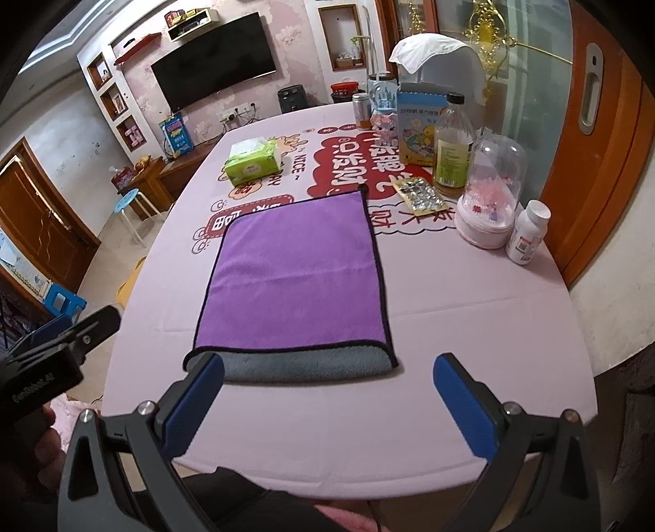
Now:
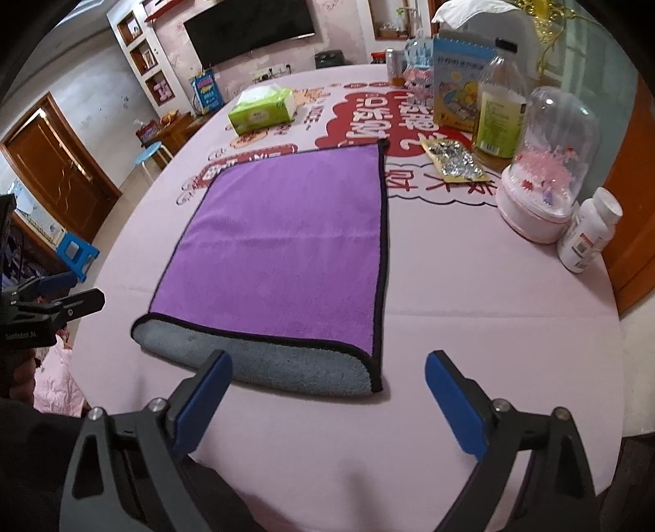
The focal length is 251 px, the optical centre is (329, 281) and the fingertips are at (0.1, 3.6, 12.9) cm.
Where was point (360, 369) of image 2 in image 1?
[382, 354]
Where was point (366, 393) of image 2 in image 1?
[388, 369]
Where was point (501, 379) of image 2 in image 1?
[482, 348]
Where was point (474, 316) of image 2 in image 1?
[452, 308]
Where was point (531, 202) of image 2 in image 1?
[480, 222]
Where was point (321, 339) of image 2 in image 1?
[350, 340]
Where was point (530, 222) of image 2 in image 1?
[481, 236]
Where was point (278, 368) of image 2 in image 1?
[325, 365]
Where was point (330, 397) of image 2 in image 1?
[365, 377]
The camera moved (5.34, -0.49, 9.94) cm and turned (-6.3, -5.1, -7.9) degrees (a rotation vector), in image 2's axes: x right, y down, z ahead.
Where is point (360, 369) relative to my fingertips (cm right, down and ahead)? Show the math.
Match in image 1: (382, 354)
Lens distortion: small
Corrected for the turn = (382, 354) rotated by (6.3, 5.1, 7.9) degrees = (395, 334)
Parallax in x = 395 − 360 = 35 px
Pixels from centre = 395 − 329 = 66 px
Depth = (focal length × move right − pixels from centre × move ahead) ÷ parallax = (251 × 5.34 − 66 × 9.94) ÷ 35 = (1340.34 − 656.04) ÷ 35 = 684.3 ÷ 35 = 19.6 cm
Right of the camera ≈ 2.6 cm
Down from the camera ≈ 7.2 cm
From the fingertips = (right, down, depth) − fingertips = (2.6, 7.2, 19.6) − (0.1, 3.6, 12.9) = (2.5, 3.6, 6.7) cm
Between the fingers? no
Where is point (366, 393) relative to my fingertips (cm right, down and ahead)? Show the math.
Match in image 1: (388, 369)
Lens distortion: small
Corrected for the turn = (388, 369) rotated by (6.3, 5.1, 7.9) degrees = (399, 349)
Parallax in y = 349 − 393 = -44 px
Pixels from centre = 349 − 281 = 68 px
Depth = (focal length × move down − pixels from centre × move ahead) ÷ parallax = (251 × (-0.49) − 68 × 9.94) ÷ (-44) = (-122.99 − 675.92) ÷ (-44) = -798.91 ÷ (-44) = 18.2 cm
Right of the camera ≈ 2.9 cm
Down from the camera ≈ 8.8 cm
From the fingertips = (right, down, depth) − fingertips = (2.9, 8.8, 18.2) − (0.1, 3.6, 12.9) = (2.8, 5.2, 5.3) cm
Between the fingers? no
